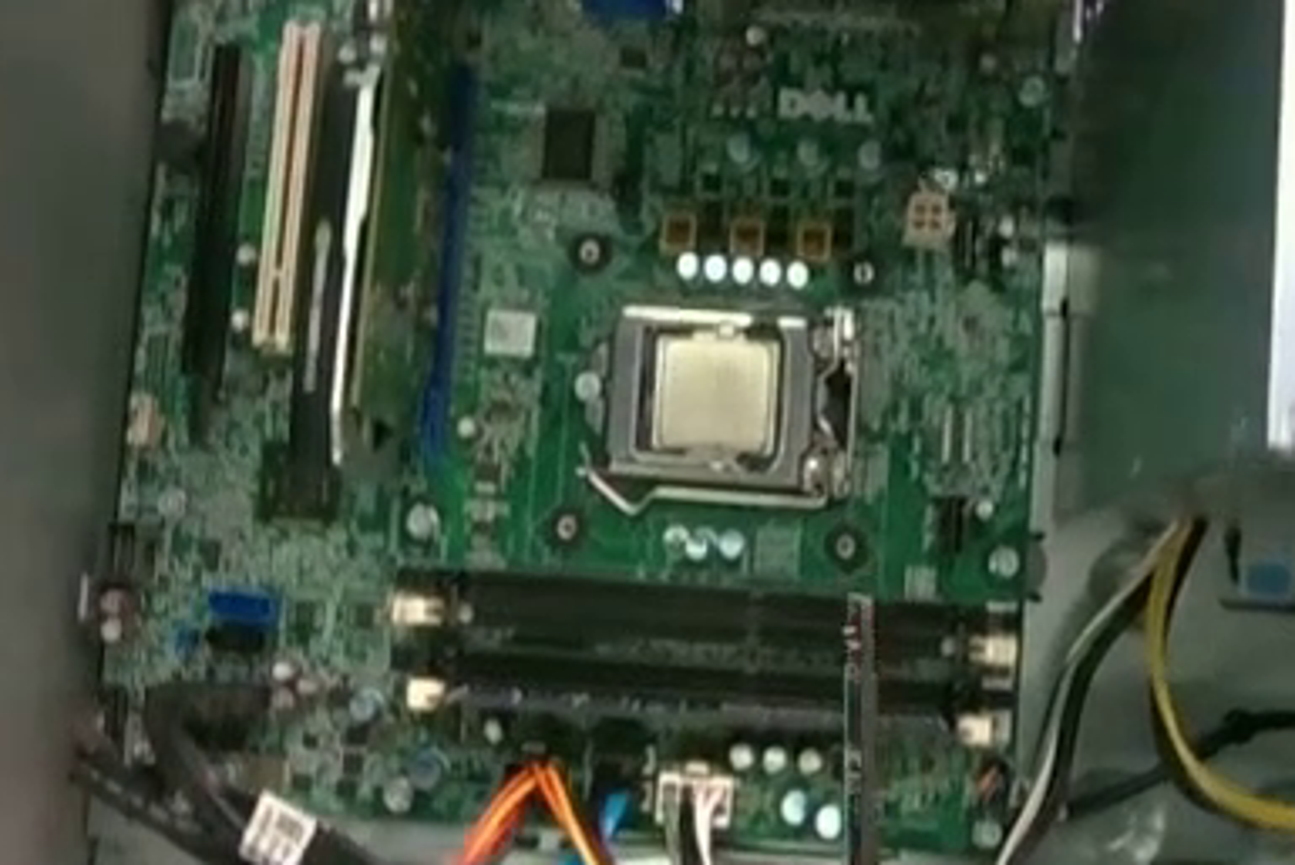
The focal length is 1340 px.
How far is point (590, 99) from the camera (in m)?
0.366
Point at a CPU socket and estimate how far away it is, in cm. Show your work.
Pixel: (731, 405)
Edge pixels: (611, 397), (853, 410)
Span in pixels = √((853 - 611)² + (410 - 397)²) = 242 px
Actual span ≈ 6.5 cm
Depth = focal length × actual span / span in pixels = 1340 × 6.5 / 242 = 36.0 cm
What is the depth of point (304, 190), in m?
0.346
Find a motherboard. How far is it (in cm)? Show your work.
Pixel: (597, 324)
Edge pixels: (140, 323), (1040, 449)
Span in pixels = √((1040 - 140)² + (449 - 323)²) = 909 px
Actual span ≈ 24.5 cm
Depth = focal length × actual span / span in pixels = 1340 × 24.5 / 909 = 36.1 cm
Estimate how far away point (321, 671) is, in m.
0.352
